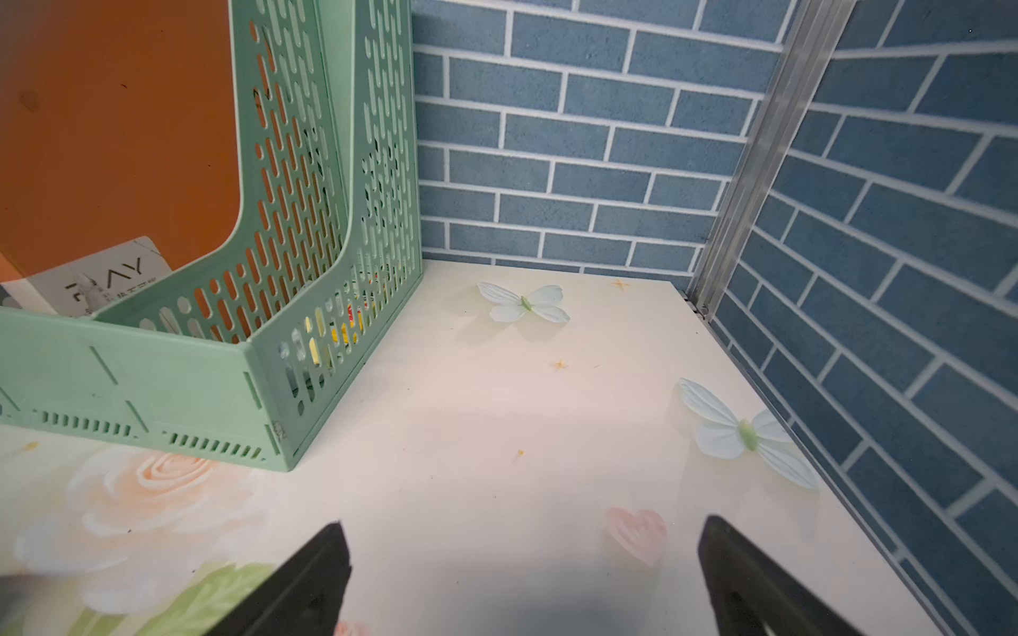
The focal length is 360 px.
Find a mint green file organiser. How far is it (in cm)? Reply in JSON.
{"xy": [217, 365], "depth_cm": 18.3}
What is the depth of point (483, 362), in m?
0.33
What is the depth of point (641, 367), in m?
0.35
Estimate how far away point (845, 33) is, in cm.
33.3
